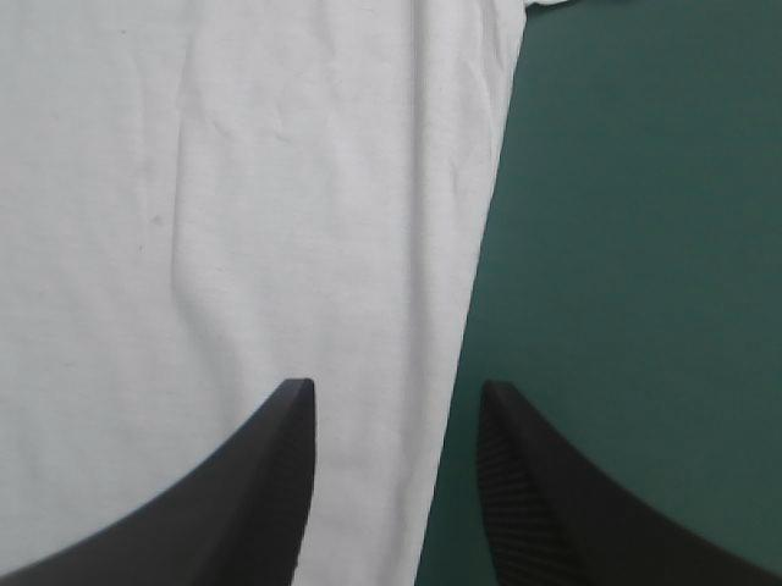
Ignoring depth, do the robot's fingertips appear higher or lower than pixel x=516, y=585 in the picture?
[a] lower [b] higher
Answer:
[b]
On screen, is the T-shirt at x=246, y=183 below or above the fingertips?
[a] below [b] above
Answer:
[b]
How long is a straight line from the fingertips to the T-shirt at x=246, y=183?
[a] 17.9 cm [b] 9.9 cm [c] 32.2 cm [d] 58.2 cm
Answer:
[a]
